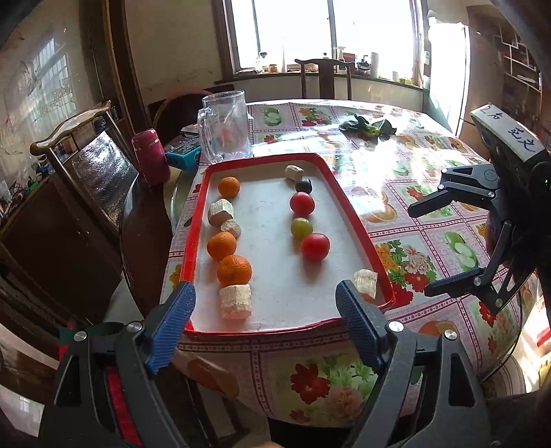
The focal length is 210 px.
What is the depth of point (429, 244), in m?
0.233
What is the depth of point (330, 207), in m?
0.303
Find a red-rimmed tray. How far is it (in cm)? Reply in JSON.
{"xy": [293, 291], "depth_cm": 21.4}
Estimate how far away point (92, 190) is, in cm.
49.1
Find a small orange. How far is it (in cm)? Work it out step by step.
Location: (222, 244)
Edges: (209, 254), (234, 237)
Size in pixels = sqrt((234 - 209)^2 + (254 - 237)^2) = 30 px
True size ≈ 3.5 cm
Distance = focal length * true size / size in pixels = 210 * 3.5 / 30 = 24.5 cm
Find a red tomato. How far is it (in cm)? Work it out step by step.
Location: (314, 246)
Edges: (300, 247), (329, 247)
Size in pixels = 329 - 300 = 29 px
True size ≈ 3.3 cm
Distance = focal length * true size / size in pixels = 210 * 3.3 / 29 = 23.9 cm
